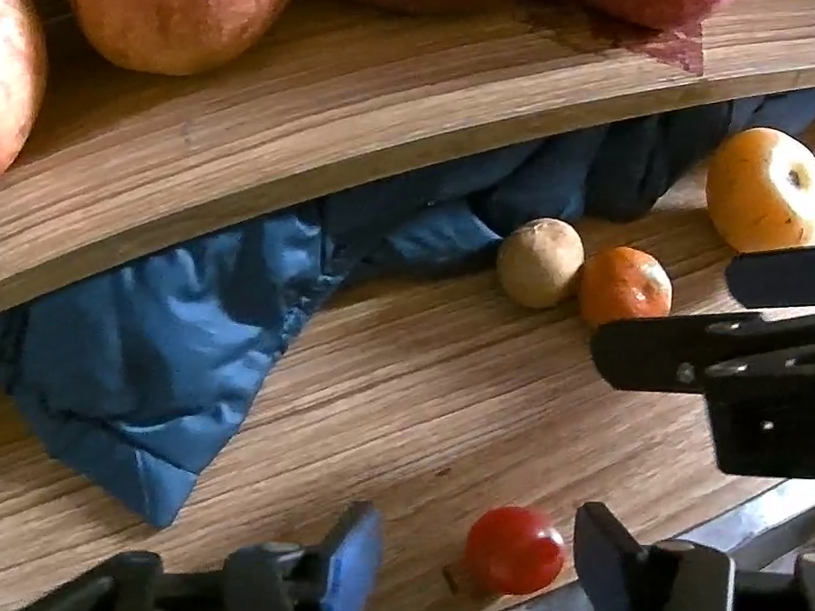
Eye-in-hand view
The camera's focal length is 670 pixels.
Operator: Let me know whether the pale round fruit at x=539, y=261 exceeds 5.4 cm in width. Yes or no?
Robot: No.
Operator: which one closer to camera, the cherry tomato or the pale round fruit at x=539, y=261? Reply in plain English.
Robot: Depth-wise, of the cherry tomato and the pale round fruit at x=539, y=261, the nearer is the cherry tomato.
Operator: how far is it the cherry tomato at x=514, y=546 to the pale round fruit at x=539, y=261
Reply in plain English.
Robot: A straight line from the cherry tomato at x=514, y=546 to the pale round fruit at x=539, y=261 would be 8.5 cm long.
